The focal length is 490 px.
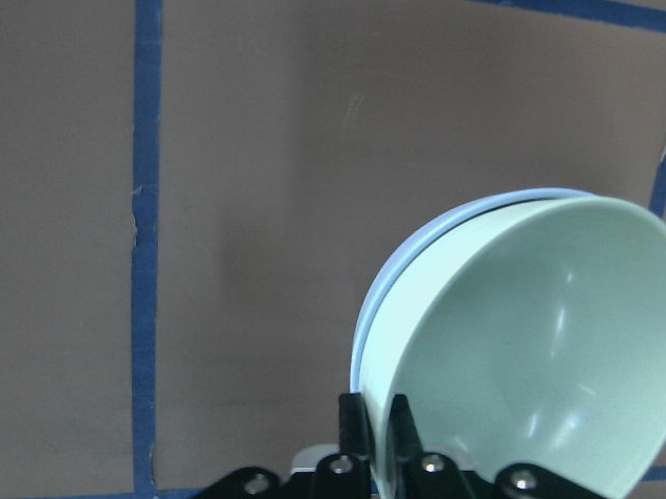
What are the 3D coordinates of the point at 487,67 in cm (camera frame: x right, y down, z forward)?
(6.8, -8.0, 21.3)

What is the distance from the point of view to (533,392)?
182 millimetres

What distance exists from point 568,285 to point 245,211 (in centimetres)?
13.0

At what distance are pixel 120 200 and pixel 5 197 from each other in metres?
0.043

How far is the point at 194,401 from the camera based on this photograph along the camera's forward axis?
0.223 m

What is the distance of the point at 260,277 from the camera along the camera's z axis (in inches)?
8.49

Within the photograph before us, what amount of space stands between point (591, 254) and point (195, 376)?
17.0 cm

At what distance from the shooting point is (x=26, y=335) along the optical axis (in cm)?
20.4

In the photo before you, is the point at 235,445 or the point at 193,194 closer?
the point at 193,194

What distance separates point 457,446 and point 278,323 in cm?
9.1

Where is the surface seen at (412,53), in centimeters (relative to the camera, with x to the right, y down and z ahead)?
(3.3, -8.3, 20.6)

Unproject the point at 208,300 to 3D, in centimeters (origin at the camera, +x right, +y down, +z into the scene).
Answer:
(-5.5, 2.3, 21.4)

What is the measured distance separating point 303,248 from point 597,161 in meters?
0.147

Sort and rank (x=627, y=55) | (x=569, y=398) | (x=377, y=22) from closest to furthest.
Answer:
(x=569, y=398) < (x=377, y=22) < (x=627, y=55)

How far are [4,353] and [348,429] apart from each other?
6.26 inches

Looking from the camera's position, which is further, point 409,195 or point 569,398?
point 409,195

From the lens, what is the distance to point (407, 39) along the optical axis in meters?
0.204

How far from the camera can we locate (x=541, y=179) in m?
0.229

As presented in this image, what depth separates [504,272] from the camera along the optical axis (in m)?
0.171

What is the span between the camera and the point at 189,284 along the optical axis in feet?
0.692

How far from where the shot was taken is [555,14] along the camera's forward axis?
0.699ft

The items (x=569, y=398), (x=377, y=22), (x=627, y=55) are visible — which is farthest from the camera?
(x=627, y=55)
